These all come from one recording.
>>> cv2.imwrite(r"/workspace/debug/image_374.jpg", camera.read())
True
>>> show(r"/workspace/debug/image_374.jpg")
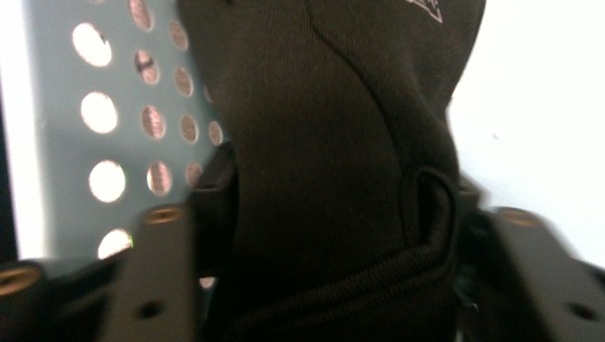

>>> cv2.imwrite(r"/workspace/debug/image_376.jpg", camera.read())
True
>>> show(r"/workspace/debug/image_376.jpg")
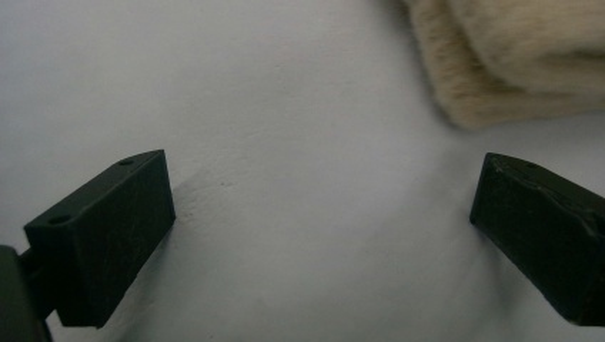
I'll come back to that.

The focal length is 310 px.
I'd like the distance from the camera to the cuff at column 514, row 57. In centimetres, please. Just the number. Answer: 8.8
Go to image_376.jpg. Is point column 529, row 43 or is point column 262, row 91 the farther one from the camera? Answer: point column 262, row 91
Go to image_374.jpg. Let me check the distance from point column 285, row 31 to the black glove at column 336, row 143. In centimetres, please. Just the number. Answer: 3.0
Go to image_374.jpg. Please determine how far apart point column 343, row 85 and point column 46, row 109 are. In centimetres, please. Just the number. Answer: 6.2
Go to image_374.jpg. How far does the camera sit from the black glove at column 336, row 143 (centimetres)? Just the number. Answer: 7.2
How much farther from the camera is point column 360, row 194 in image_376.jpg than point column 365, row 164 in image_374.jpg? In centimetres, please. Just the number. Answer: 2.9
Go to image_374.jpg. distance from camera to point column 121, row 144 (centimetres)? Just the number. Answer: 7.6
